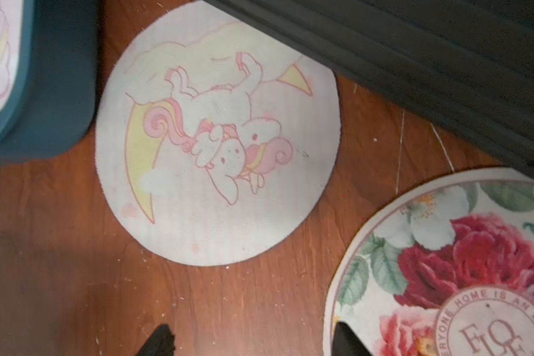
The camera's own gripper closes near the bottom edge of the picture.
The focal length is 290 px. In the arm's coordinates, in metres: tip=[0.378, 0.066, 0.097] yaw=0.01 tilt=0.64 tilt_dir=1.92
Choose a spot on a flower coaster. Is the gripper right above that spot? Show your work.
Flower coaster: pixel (510, 303)
Going straight down, the gripper lands at: (291, 284)
Offset right in the image ~ 0.115 m
Offset up in the image ~ -0.003 m
Image right, in the arm's axes = (cos(yaw), sin(yaw)) = (cos(0.01), sin(0.01)) = (1.000, 0.010)
Image up, in the arm's axes = (-sin(yaw), cos(yaw)) = (-0.010, 1.000)
Move = offset right * image right + offset up * image up = 0.115 * (1.000, 0.010) + (-0.003) * (-0.010, 1.000) = (0.115, -0.002) m
Goal = tip + move = (0.378, 0.066) + (0.115, -0.002) = (0.493, 0.064) m
Length of the move = sqrt(0.115**2 + (-0.002)**2) = 0.115 m
Lined up (within 0.02 m)? 0.115 >= 0.02, so no
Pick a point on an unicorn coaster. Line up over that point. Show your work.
Unicorn coaster: pixel (217, 120)
Going straight down, the gripper lands at: (291, 284)
Offset right in the image ~ -0.050 m
Offset up in the image ~ 0.101 m
Image right, in the arm's axes = (cos(yaw), sin(yaw)) = (cos(0.01), sin(0.01)) = (1.000, 0.010)
Image up, in the arm's axes = (-sin(yaw), cos(yaw)) = (-0.010, 1.000)
Move = offset right * image right + offset up * image up = -0.050 * (1.000, 0.010) + 0.101 * (-0.010, 1.000) = (-0.051, 0.101) m
Goal = tip + move = (0.378, 0.066) + (-0.051, 0.101) = (0.327, 0.167) m
Length of the move = sqrt((-0.051)**2 + 0.101**2) = 0.113 m
Lined up before moving (within 0.02 m)? 0.113 >= 0.02, so no
